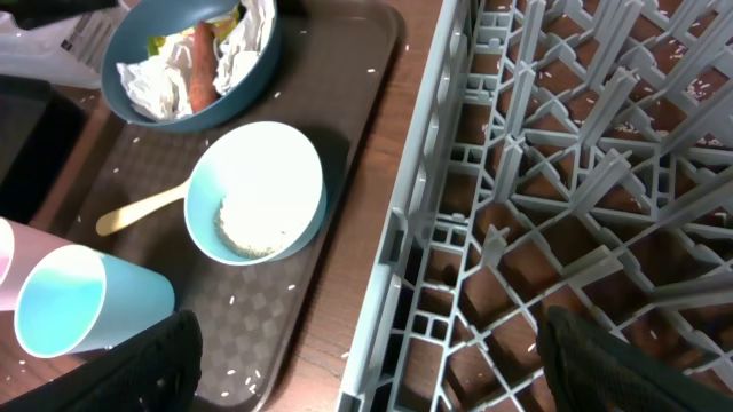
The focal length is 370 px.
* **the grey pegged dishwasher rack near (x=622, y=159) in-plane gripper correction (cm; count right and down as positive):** 13.2, -1.4
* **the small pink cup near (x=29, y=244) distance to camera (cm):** 30.0
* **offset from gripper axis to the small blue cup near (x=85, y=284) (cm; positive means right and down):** -23.5, 11.9
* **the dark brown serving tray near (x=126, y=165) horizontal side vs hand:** left
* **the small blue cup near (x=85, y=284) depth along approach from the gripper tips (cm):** 18.0
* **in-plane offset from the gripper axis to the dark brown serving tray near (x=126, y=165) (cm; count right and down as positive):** -25.8, 5.6
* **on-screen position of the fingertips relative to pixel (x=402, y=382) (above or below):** above
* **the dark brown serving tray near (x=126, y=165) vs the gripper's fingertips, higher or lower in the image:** higher
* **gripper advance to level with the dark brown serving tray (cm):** 30.7
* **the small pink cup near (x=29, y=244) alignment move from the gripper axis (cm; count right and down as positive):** -27.3, 8.3
